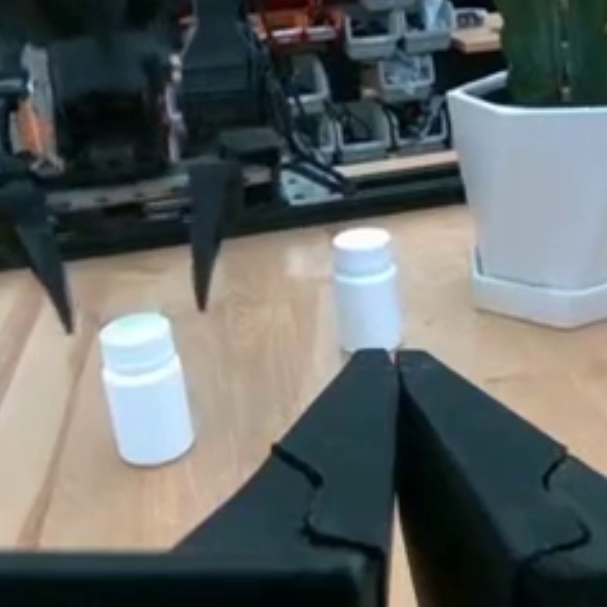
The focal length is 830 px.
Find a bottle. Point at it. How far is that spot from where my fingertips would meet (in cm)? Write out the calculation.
Where the fingertips would meet: pixel (385, 380), depth ≈ 10.9 cm
Bottle: pixel (144, 388), depth ≈ 41.2 cm
Forward = object depth − fingertip depth = 41.2 − 10.9 = 30.3 cm
Right of the fingertips ≈ -9.0 cm
Down from the fingertips ≈ 5.5 cm
Straight-line distance = √(forward² + right² + down²) = √(30.3² + (-9.0)² + 5.5²) = 32.1 cm
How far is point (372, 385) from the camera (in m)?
0.09
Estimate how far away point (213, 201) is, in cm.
44.4
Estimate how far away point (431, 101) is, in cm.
243.7
